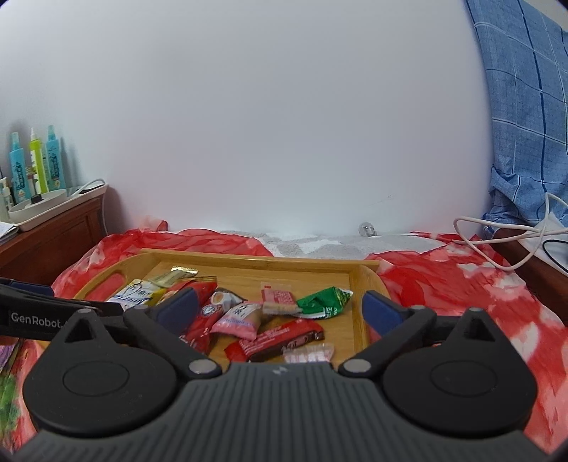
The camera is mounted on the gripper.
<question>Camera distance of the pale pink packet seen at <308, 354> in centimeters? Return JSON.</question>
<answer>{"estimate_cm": 20}</answer>
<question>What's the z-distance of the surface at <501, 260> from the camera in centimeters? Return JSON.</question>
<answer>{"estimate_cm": 37}</answer>
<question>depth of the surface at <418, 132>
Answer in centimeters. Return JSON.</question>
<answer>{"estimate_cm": 47}</answer>
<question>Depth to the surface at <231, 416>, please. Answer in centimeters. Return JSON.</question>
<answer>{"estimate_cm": 4}</answer>
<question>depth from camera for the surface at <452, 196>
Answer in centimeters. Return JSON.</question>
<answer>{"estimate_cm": 51}</answer>
